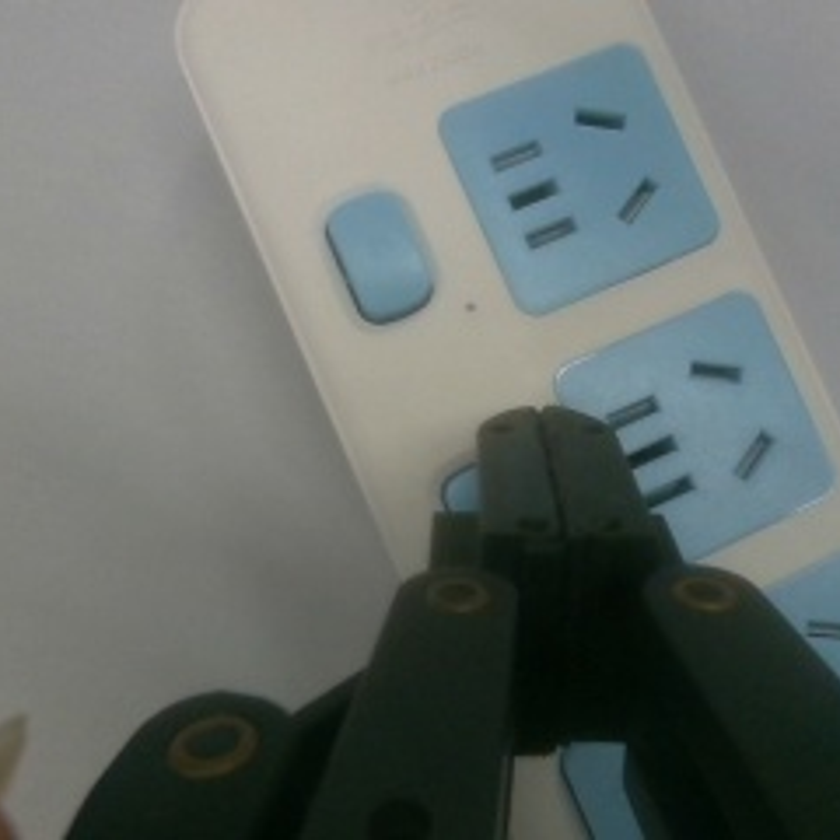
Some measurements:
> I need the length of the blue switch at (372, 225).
1.8 cm
